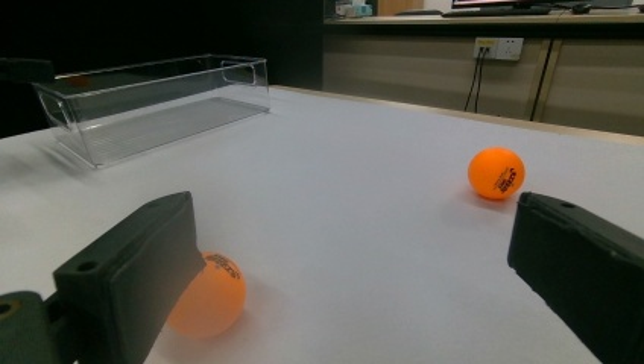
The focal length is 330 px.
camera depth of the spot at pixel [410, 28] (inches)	58
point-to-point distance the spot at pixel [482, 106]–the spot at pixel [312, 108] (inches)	45
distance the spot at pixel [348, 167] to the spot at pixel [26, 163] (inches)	14
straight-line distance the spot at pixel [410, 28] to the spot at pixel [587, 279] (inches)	63
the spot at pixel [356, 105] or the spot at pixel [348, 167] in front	spot at pixel [348, 167]
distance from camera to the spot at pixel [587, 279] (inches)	3
